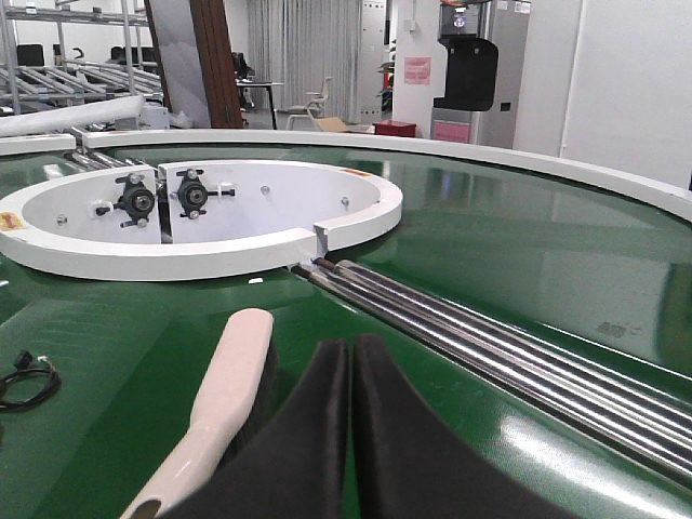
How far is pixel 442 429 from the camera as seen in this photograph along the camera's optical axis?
8.0 cm

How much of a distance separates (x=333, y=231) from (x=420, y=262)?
0.125 meters

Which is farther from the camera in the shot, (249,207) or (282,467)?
(249,207)

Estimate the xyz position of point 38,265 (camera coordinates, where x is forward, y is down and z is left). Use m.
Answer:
(0.641, 0.030, 0.367)

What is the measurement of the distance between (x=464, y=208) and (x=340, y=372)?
36.67 inches

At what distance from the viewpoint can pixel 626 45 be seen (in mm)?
3112

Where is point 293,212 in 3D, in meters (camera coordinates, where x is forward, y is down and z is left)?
(1.162, -0.061, 0.117)

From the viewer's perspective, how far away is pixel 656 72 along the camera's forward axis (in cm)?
302.6

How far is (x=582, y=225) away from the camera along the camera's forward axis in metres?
0.902

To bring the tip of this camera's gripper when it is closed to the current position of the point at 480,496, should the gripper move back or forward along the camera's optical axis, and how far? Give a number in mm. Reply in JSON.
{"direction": "back", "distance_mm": 58}

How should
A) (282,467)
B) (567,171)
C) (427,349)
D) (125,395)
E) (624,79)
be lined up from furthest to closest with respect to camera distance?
(624,79) → (567,171) → (427,349) → (125,395) → (282,467)

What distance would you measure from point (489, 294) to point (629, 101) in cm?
305.7

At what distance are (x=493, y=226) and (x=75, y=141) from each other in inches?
45.16

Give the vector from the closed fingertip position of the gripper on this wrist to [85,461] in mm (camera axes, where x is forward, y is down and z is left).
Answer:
(236, 116, 173)

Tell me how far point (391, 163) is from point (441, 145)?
0.652 ft

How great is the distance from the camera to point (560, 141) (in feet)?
11.510

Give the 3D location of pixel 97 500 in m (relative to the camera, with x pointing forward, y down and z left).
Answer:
(0.326, 0.158, 0.151)

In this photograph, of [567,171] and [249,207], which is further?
[567,171]

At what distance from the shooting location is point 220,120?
208.7 centimetres

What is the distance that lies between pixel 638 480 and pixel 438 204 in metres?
0.703

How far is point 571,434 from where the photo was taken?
0.395 m

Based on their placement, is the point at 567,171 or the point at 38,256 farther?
the point at 567,171

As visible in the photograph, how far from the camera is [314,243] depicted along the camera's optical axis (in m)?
0.697

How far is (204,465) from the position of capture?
263 millimetres

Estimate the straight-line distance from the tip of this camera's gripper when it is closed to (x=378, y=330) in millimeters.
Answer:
423

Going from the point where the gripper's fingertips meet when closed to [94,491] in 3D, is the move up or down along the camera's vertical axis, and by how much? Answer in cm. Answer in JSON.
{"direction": "down", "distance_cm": 12.5}

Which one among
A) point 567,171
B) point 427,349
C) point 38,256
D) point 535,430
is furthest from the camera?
point 567,171
